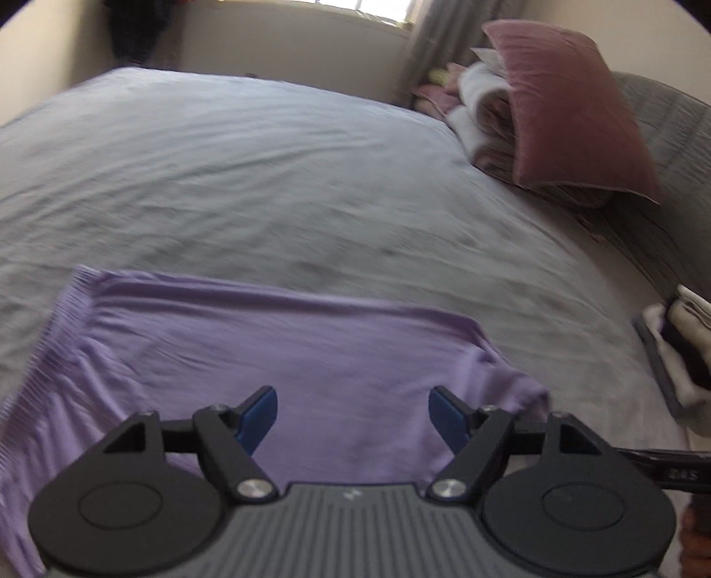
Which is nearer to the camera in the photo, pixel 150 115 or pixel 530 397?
pixel 530 397

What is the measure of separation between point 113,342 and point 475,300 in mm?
348

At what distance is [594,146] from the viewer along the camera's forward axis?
0.54 metres

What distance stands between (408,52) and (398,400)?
226.7 centimetres

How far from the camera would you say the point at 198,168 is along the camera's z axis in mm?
401

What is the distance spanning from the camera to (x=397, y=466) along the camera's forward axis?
7.73 inches

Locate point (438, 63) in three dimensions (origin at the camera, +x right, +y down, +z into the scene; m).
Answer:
(0.567, -1.644, 1.681)

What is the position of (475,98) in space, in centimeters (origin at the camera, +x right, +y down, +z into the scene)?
(35.1, -61.3, 75.7)

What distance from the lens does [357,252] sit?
1.157 ft

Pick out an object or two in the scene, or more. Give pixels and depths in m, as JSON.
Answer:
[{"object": "grey blanket", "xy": [370, 215], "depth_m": 0.421}, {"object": "pink pillow", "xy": [573, 111], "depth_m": 0.542}, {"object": "grey bed sheet", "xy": [267, 178], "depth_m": 0.423}]

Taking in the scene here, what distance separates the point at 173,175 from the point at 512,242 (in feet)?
1.72

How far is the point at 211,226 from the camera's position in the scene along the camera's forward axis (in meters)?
0.31

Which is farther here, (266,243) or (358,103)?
(358,103)

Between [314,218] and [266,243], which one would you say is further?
[314,218]

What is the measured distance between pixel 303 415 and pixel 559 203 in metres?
0.96

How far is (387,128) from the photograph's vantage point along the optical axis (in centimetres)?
84.0

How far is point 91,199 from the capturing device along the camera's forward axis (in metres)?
0.29

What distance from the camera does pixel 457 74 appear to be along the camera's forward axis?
4.440 ft
